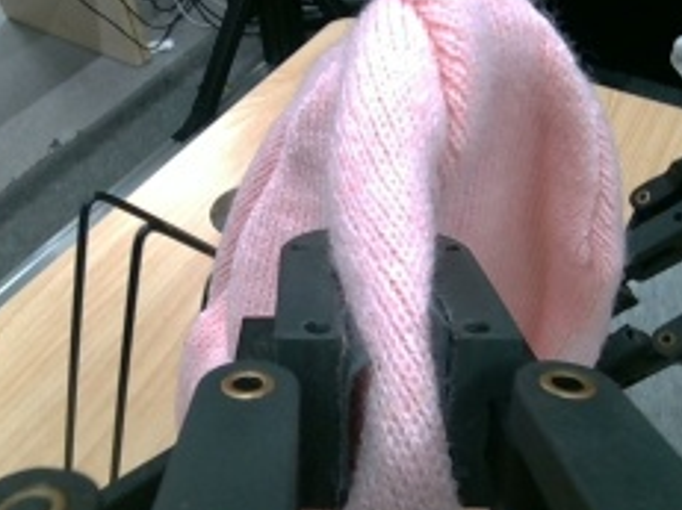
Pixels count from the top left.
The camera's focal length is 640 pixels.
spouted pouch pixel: Spouted pouch not visible
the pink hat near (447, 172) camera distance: 4.4 inches
